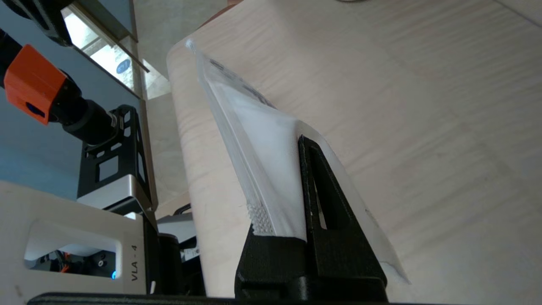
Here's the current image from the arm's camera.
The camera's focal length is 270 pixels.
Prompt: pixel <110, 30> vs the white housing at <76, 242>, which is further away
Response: Pixel <110, 30>.

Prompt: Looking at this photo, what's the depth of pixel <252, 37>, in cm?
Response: Approximately 36 cm.

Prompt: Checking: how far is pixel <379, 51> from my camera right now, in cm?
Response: Approximately 27 cm.

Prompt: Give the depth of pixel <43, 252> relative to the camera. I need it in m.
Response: Approximately 0.39 m.

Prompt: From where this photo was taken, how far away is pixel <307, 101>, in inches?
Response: Approximately 11 in.

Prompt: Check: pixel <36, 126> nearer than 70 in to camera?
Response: Yes.

